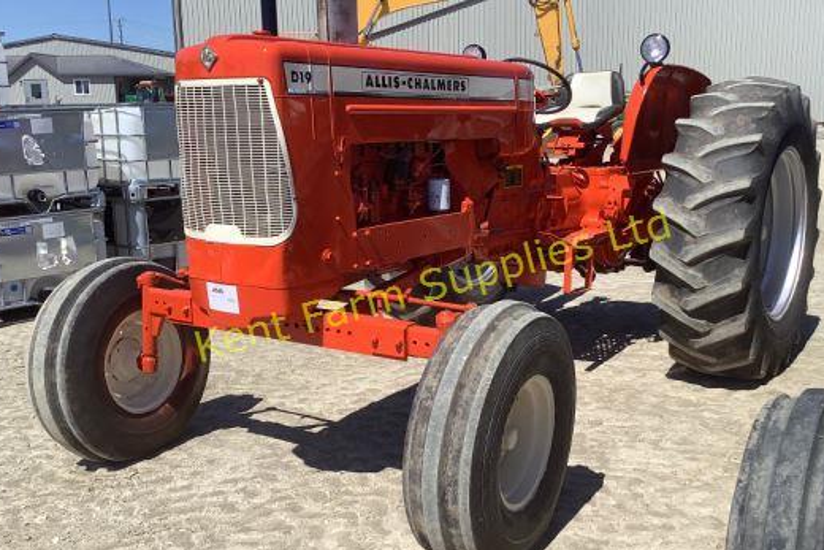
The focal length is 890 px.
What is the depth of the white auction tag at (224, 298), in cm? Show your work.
Endpoints: (207, 298), (238, 298)
Physical size: about 12.3 cm
Size in the image = 238 - 207 = 31 px
Distance from the camera = focal length * physical size / size in the image = 890 * 12.3 / 31 = 353.1 cm
